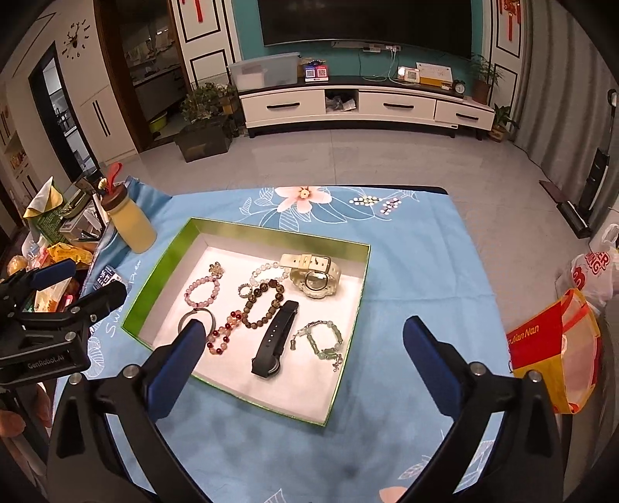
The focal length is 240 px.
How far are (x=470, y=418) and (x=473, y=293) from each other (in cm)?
32.2

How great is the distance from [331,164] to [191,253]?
1.153 m

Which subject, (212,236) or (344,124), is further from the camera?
(344,124)

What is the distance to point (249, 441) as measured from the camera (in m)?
0.204

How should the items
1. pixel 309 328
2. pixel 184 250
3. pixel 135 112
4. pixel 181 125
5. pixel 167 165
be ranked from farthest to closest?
pixel 181 125 → pixel 135 112 → pixel 167 165 → pixel 184 250 → pixel 309 328

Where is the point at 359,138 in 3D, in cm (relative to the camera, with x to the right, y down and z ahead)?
(37.9, -80.4, 152.6)

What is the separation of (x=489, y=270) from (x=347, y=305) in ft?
2.867

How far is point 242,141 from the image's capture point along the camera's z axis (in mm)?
1674

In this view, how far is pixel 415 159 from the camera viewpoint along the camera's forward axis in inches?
52.34

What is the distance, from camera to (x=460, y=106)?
128.2 cm

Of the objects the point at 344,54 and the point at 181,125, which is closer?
the point at 344,54

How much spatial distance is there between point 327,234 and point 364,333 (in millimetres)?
175

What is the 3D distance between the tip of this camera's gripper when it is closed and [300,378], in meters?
0.166

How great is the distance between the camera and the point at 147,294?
27.5 cm

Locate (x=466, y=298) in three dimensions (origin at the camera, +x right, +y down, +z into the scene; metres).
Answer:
(0.235, 0.069, 0.287)

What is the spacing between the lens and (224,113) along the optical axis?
1588 millimetres

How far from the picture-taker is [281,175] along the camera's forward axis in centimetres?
129.8

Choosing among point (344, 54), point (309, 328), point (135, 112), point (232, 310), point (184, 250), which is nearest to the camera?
point (309, 328)

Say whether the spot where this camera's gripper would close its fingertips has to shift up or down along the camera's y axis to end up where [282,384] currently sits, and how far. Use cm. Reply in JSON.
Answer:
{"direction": "down", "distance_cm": 11.9}

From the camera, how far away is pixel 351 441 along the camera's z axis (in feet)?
0.650

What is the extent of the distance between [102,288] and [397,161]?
1504 mm

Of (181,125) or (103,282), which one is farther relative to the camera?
(181,125)

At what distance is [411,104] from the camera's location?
136.5cm

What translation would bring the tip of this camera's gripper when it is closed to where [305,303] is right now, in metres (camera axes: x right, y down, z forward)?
(-0.002, 0.033, 0.185)

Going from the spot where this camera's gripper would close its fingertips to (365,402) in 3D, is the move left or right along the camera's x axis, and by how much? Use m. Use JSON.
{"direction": "right", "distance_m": 0.066}

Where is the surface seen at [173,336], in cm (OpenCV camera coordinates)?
(-19.3, 12.3, 29.4)

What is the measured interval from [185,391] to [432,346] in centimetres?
30.2
